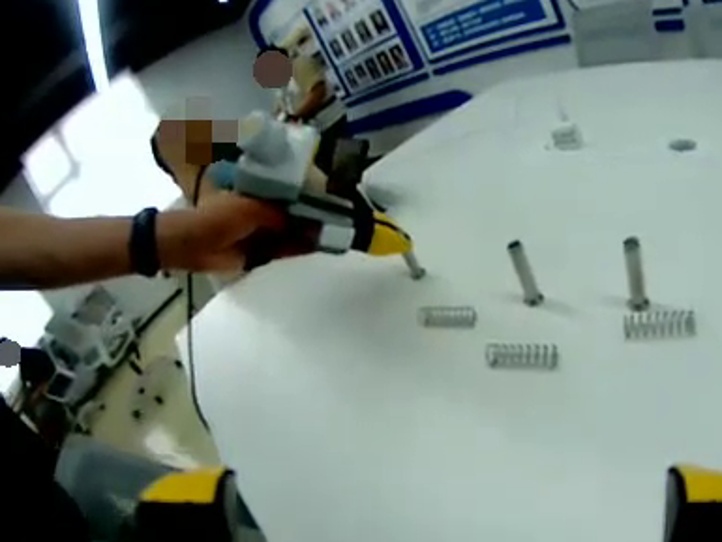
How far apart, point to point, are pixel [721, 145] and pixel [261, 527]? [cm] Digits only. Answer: 63.0
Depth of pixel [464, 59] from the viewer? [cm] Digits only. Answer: 241.0
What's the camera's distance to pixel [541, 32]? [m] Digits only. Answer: 1.848
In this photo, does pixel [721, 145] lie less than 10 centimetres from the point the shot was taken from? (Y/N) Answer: N
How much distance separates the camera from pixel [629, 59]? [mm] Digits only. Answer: 1316
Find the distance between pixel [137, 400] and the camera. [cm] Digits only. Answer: 262.2
